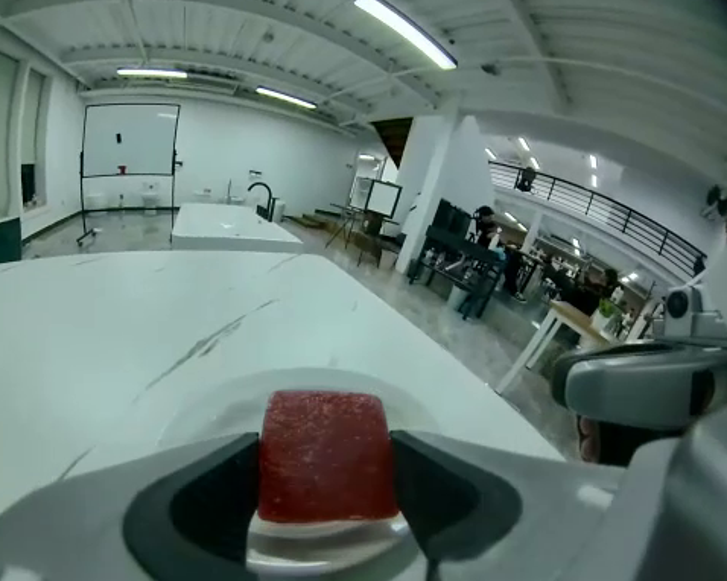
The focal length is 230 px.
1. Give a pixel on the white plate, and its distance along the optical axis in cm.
[196, 417], 10 cm
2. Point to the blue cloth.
Not in view
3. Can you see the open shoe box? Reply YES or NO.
NO
